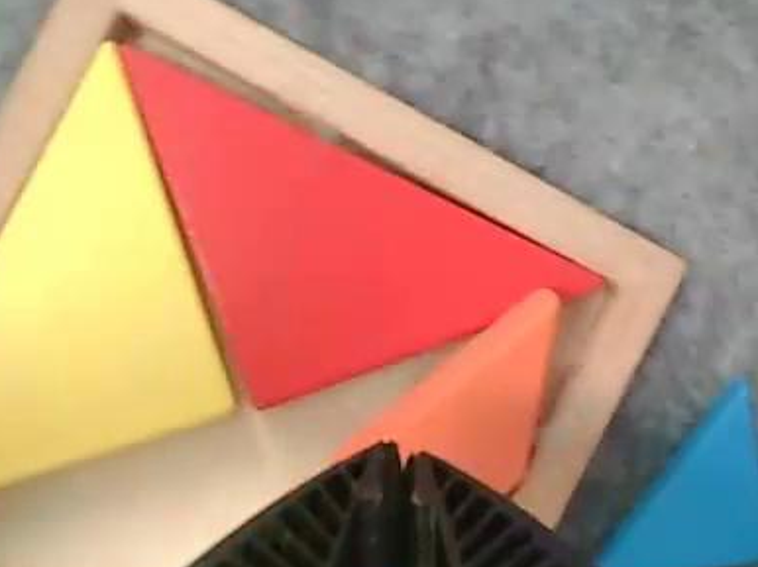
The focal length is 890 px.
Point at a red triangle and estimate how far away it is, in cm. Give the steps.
Pixel: (342, 269)
Endpoints: (250, 392), (364, 159)
Size in the image = sqrt((364 - 250)^2 + (392 - 159)^2) = 259 px
Actual size: about 4.8 cm
Distance = focal length * actual size / size in the image = 890 * 4.8 / 259 = 16.5 cm
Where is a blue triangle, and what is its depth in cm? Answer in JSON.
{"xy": [702, 518], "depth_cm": 17.3}
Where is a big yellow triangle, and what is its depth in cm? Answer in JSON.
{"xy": [77, 354], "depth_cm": 16.2}
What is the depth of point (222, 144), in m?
0.163
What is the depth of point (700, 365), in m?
0.181
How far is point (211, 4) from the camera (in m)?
0.164
